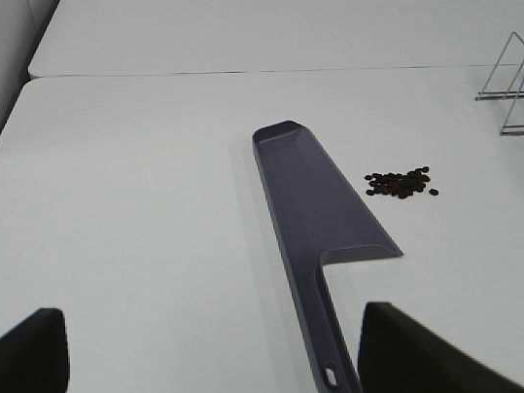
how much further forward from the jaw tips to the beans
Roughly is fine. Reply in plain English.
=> Roughly 379 mm.
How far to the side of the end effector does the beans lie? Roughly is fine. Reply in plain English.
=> About 203 mm right.
